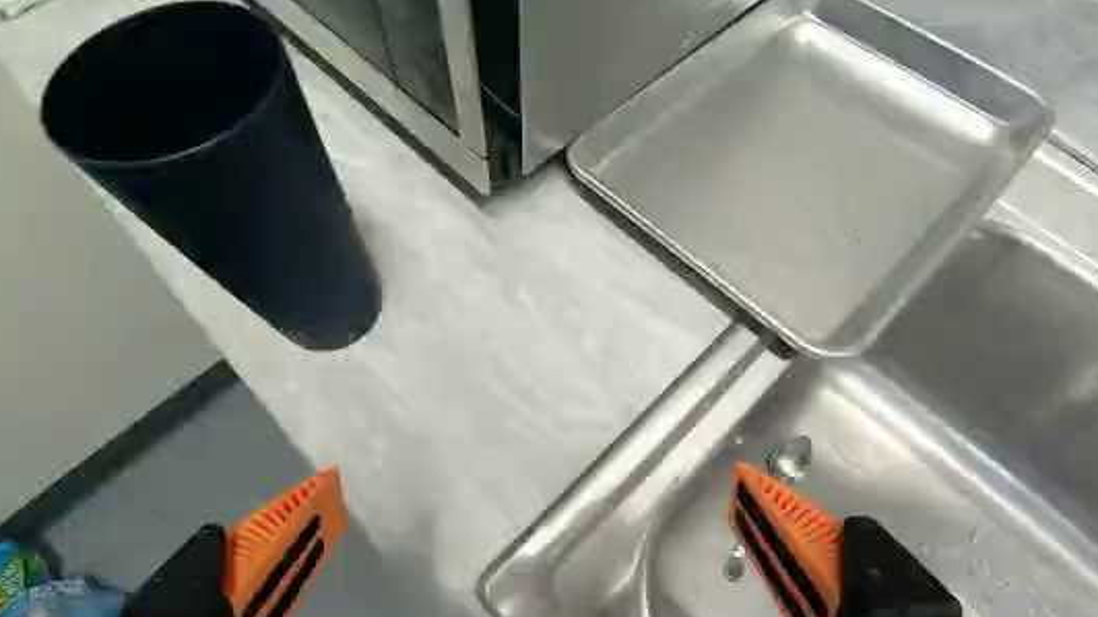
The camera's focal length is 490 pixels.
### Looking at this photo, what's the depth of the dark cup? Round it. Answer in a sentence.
Its depth is about 22 cm.

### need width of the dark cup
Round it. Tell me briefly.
The dark cup: about 8 cm.

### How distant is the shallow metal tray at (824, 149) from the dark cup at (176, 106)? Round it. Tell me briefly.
~41 cm

